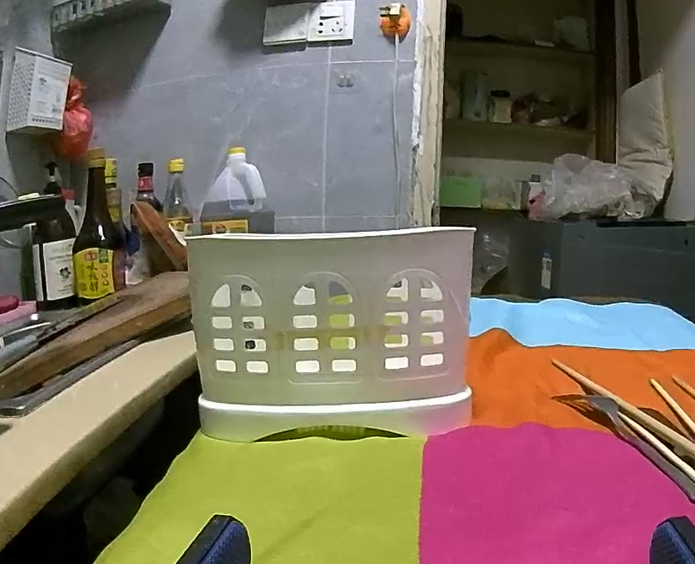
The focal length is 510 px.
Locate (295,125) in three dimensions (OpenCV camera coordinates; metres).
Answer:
(-0.105, -0.296, 0.929)

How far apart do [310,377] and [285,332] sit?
0.031 meters

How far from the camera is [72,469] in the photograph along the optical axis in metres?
0.285

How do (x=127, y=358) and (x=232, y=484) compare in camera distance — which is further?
(x=127, y=358)

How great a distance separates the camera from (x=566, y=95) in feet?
6.688

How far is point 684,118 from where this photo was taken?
4.499 feet

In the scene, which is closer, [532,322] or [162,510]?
[162,510]

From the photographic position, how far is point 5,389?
1.369 feet

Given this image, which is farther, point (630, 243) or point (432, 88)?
point (630, 243)

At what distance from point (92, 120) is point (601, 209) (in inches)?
51.79

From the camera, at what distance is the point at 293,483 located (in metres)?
0.247

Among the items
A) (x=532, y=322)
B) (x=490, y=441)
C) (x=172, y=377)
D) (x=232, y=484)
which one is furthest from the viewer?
(x=532, y=322)

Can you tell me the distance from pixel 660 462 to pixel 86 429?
0.376 metres

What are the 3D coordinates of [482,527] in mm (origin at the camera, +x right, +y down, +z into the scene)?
(57, 107, 199)

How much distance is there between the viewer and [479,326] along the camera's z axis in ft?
1.704

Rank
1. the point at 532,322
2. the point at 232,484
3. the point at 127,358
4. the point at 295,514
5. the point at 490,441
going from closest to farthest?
1. the point at 295,514
2. the point at 232,484
3. the point at 490,441
4. the point at 127,358
5. the point at 532,322

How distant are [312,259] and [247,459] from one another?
12.1 centimetres

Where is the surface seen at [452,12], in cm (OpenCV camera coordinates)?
(40.2, -123.4, 203.5)

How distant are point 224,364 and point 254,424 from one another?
4.2cm

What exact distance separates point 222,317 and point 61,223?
2.244 feet

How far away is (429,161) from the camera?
0.922m

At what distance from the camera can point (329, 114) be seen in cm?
91.9

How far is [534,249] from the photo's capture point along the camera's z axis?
1454 mm
